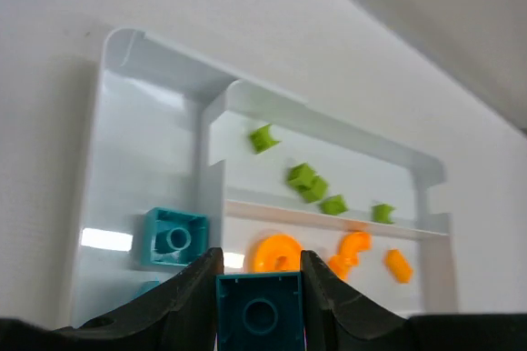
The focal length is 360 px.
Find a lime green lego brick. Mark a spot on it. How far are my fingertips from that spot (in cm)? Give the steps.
Where the fingertips would meet: at (266, 257), depth: about 14.9 cm
Lime green lego brick: at (334, 205), depth: about 29.8 cm
Forward = object depth - fingertip depth = 29.8 - 14.9 = 14.9 cm
Right of the fingertips: about 5.1 cm
Down from the fingertips: about -2.8 cm
Distance = sqrt(forward^2 + right^2 + down^2) = sqrt(14.9^2 + 5.1^2 + (-2.8)^2) = 16.0 cm
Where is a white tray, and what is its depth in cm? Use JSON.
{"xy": [174, 115], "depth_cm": 23.5}
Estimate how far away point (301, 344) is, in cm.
12.5
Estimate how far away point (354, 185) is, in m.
0.33
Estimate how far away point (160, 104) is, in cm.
23.0
